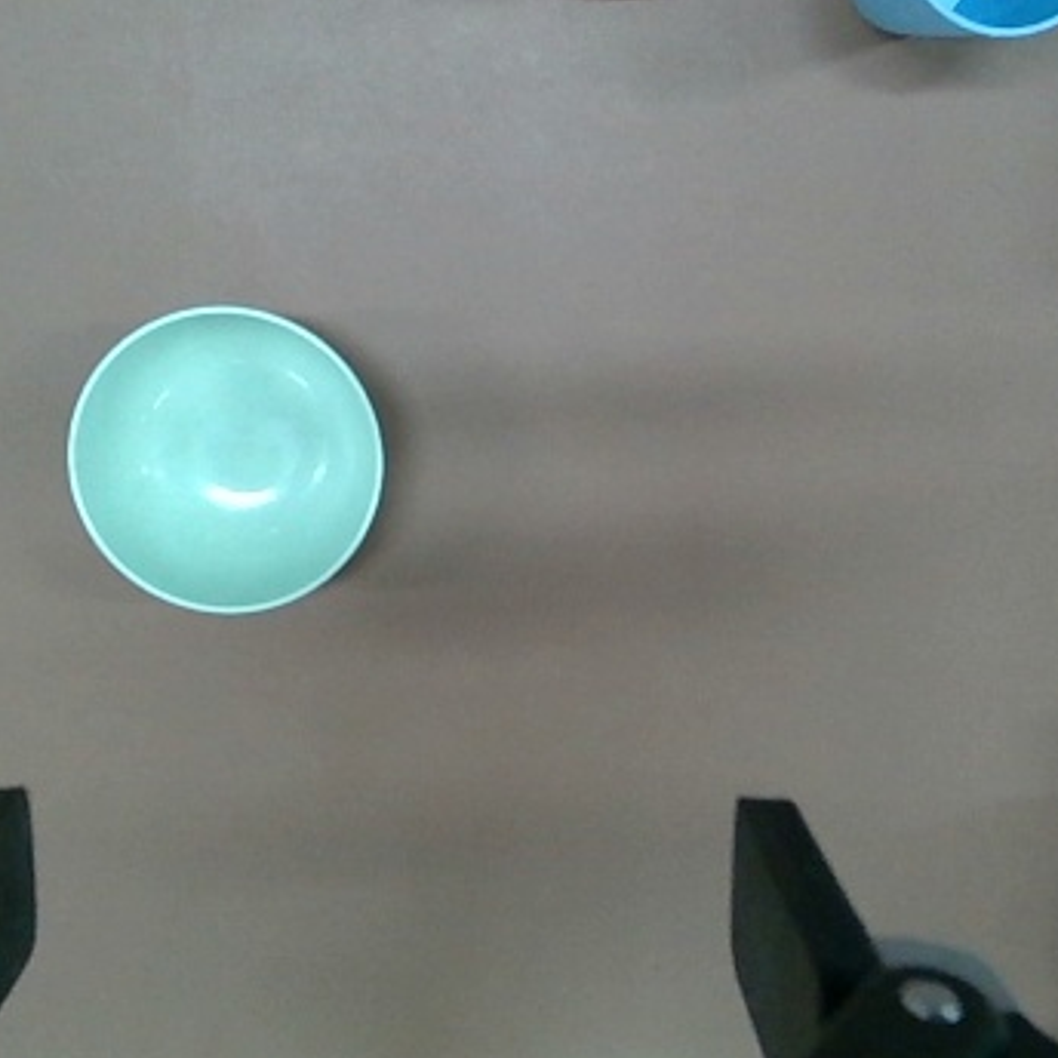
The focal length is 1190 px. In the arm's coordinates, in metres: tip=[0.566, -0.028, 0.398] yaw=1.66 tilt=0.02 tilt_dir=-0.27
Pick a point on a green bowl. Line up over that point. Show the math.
Green bowl: at (222, 438)
Going straight down, the gripper lands at: (446, 402)
Offset right in the picture ~ -0.105 m
Offset up in the picture ~ -0.014 m
Picture right, in the arm's axes = (cos(yaw), sin(yaw)) = (cos(1.66), sin(1.66)) = (-0.089, 0.996)
Picture up, in the arm's axes = (-sin(yaw), cos(yaw)) = (-0.996, -0.089)
Move = offset right * picture right + offset up * picture up = -0.105 * (-0.089, 0.996) + (-0.014) * (-0.996, -0.089) = (0.023, -0.103) m
Target = tip + move = (0.566, -0.028) + (0.023, -0.103) = (0.589, -0.131) m
Length of the move = sqrt(0.023**2 + (-0.103)**2) = 0.106 m
Already lined up (within 0.02 m)? 0.106 >= 0.02, so no
